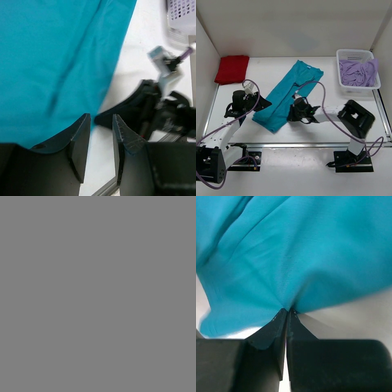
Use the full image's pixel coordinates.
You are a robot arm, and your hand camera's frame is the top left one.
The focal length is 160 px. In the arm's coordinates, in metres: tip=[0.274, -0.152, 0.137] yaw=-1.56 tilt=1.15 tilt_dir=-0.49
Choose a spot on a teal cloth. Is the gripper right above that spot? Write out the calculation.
Teal cloth: pixel (40, 61)
Spot straight below the gripper: (41, 113)
Gap right in the image ≈ -0.004 m
Gap up in the image ≈ 0.077 m
Image right, in the arm's axes = (cos(yaw), sin(yaw)) = (cos(-1.56), sin(-1.56)) = (0.011, -1.000)
Image up, in the arm's axes = (-sin(yaw), cos(yaw)) = (1.000, 0.011)
Move = gap right × image right + gap up × image up = -0.004 × (0.011, -1.000) + 0.077 × (1.000, 0.011) = (0.077, 0.005) m
Goal = tip + move = (0.274, -0.152) + (0.077, 0.005) = (0.351, -0.147) m
Distance to move = √(0.077² + 0.005²) = 0.077 m
Lined up (within 0.02 m)? 0.077 ≥ 0.02, so no
